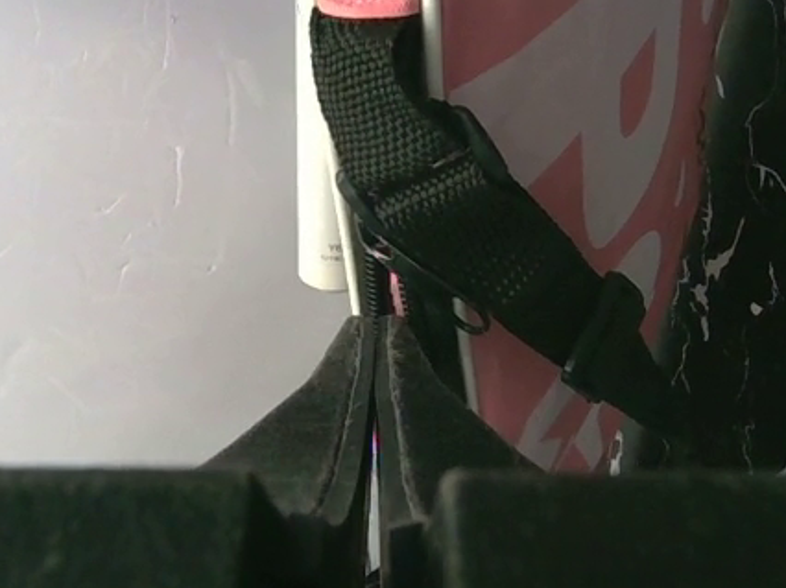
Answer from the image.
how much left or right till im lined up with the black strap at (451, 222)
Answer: right: 1.2 centimeters
